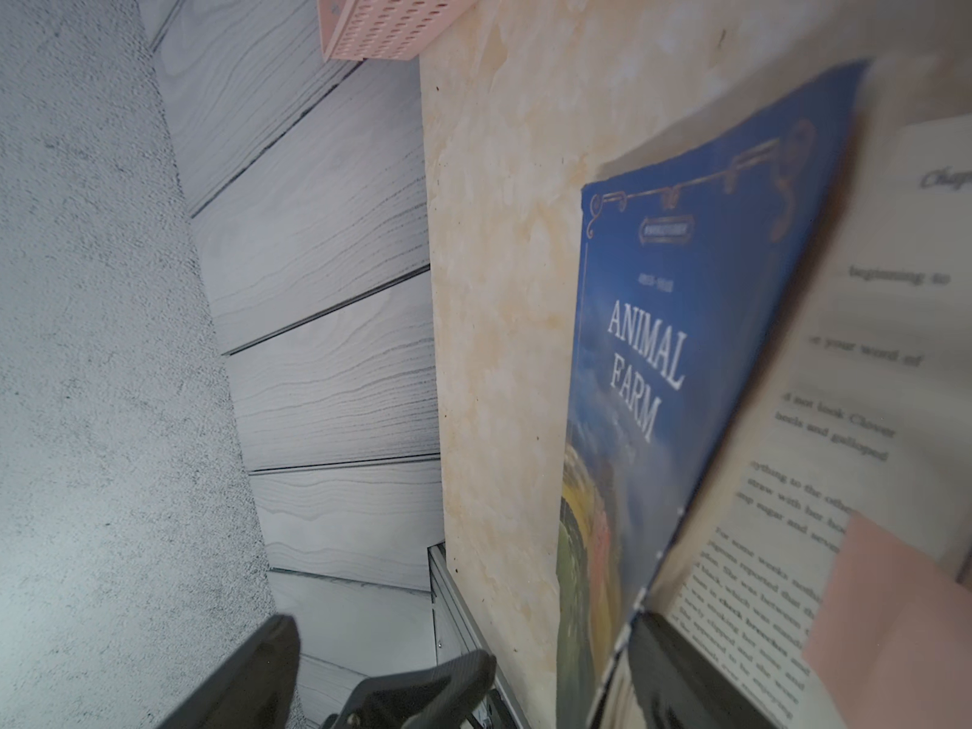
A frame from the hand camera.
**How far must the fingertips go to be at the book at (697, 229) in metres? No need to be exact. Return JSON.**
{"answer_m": 0.14}

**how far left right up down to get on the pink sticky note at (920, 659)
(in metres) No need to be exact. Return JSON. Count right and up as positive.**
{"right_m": 0.11, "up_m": -0.02}

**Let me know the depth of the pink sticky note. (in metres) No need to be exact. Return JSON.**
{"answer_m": 0.10}

